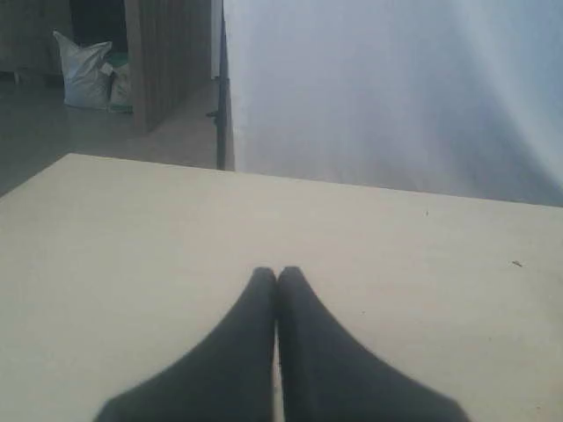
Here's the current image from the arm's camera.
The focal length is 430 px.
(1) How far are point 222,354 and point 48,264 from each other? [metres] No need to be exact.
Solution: 0.45 metres
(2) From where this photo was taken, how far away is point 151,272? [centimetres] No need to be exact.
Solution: 46 centimetres
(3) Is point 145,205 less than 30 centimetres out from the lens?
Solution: no
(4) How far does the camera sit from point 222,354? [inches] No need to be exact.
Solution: 3 inches
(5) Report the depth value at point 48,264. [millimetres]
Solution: 452 millimetres
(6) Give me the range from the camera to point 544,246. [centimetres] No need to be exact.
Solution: 59 centimetres
